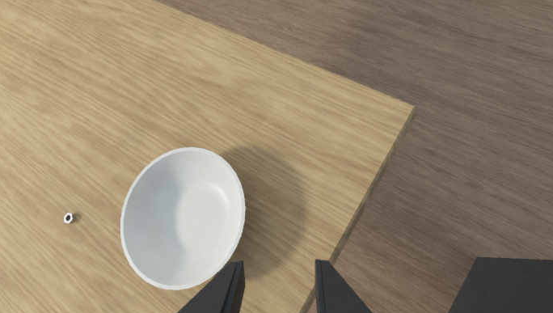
Checking: how far is the nut at pixel (70,217) from my camera right now (metres)? A rough figure will do. Return JSON. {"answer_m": 0.35}
Is the spot at pixel (325,142) or the spot at pixel (136,16) the nearer one? Return JSON. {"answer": "spot at pixel (325,142)"}
Give me the difference in range between the spot at pixel (350,69) and the bowl at pixel (183,218), the first being farther. In metres, please. A rough figure will do. Return JSON. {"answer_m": 1.03}
Range to the spot at pixel (373,75) (metres)? A rough figure will do. Return JSON. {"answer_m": 1.29}
closer one? the spot at pixel (113,28) / the spot at pixel (524,241)
Return JSON. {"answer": "spot at pixel (113,28)"}
What depth would a depth sensor at the camera report for the spot at pixel (442,71) (metres)? A rough figure will do. Return JSON. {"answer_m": 1.21}
Measure the straight-line distance from the nut at pixel (70,217) to the bowl at pixel (183,218). In metres, please. A rough figure will do. Return JSON. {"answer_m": 0.13}
